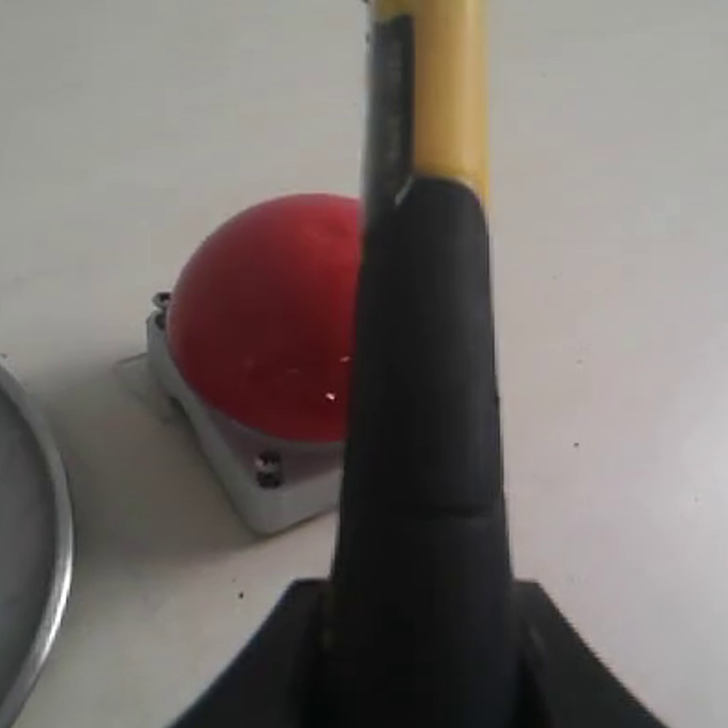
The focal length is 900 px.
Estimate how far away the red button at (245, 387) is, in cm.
26.8
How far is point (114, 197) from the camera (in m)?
0.356
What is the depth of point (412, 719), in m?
0.081
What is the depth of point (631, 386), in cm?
34.8
